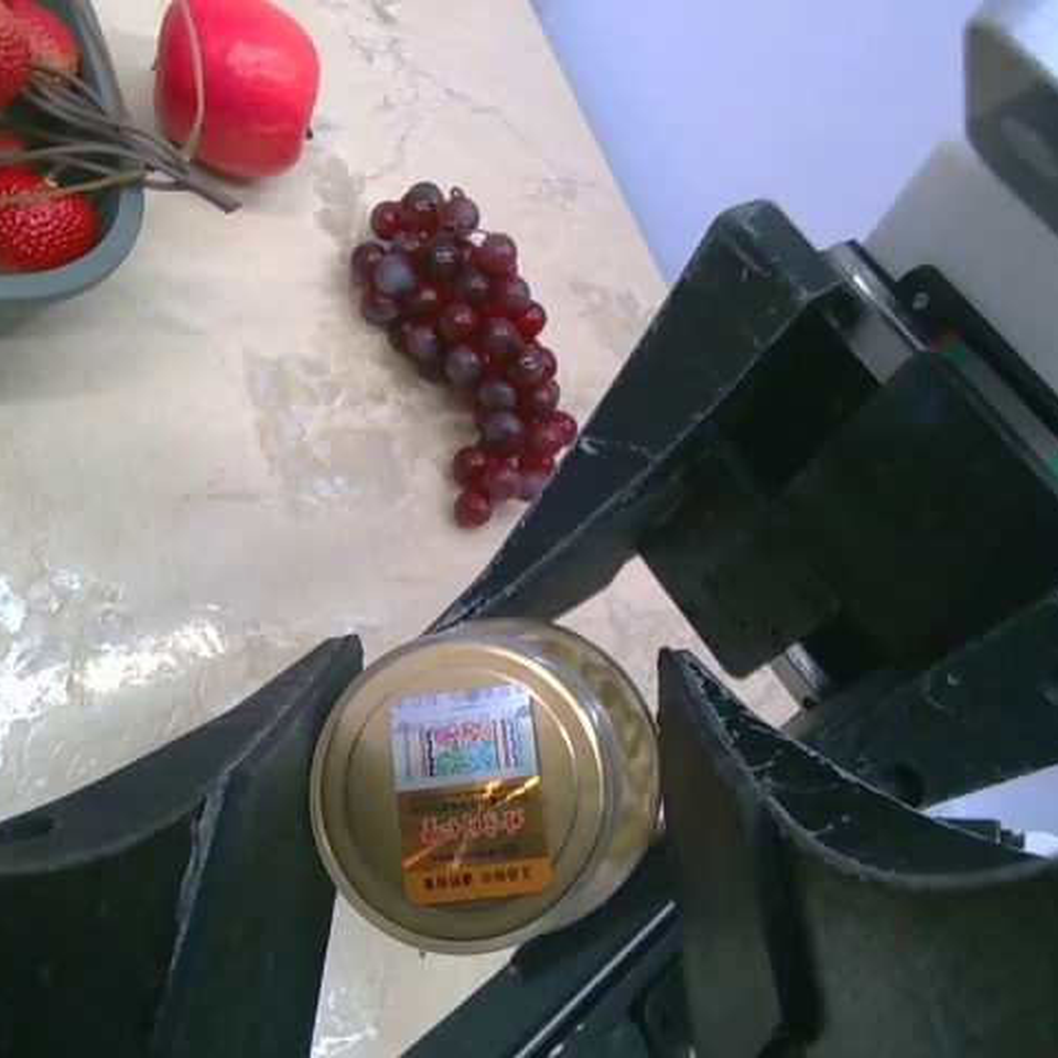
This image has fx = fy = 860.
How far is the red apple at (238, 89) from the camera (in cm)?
36.9
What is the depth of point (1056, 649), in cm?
11.7
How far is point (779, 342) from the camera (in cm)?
13.4
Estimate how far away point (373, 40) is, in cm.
54.6
